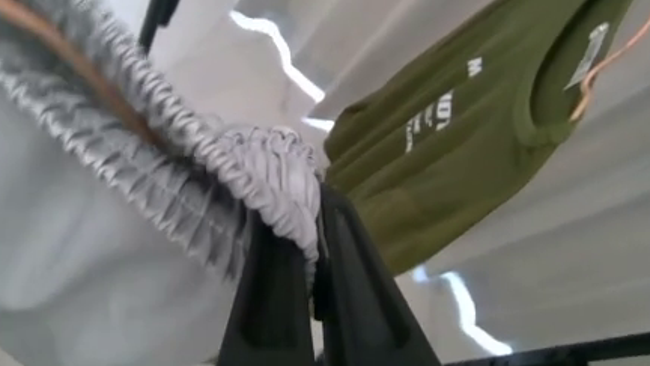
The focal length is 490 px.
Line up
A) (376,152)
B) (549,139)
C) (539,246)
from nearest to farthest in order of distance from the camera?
(549,139) → (376,152) → (539,246)

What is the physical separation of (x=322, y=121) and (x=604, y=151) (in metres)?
0.748

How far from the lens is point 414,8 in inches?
47.89

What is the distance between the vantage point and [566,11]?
43.6 cm

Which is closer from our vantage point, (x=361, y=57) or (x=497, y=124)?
(x=497, y=124)

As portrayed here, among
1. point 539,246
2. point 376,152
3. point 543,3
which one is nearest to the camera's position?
point 543,3

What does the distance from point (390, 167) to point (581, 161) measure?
2.426 feet

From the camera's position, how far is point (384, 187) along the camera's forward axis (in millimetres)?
545

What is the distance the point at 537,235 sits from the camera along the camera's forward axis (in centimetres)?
127.2

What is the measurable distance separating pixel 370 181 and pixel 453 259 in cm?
95.7

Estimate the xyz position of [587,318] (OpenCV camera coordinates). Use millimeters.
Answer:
(658, 344, 1287)

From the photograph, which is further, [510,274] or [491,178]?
[510,274]

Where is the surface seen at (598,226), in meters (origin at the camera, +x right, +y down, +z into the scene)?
(0.614, 0.101, 1.171)

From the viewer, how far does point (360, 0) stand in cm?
132.2

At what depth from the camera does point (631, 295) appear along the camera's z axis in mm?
1190

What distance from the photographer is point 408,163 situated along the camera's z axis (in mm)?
528

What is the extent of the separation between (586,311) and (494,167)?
105.4 cm

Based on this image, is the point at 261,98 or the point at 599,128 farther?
the point at 261,98

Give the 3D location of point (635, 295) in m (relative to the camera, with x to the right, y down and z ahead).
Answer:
(0.707, 0.261, 1.182)

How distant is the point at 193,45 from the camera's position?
55.72 inches

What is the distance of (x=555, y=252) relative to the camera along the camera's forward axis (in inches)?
49.68

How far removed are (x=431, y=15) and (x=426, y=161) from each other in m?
0.811

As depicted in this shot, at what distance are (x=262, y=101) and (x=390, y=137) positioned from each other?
930mm
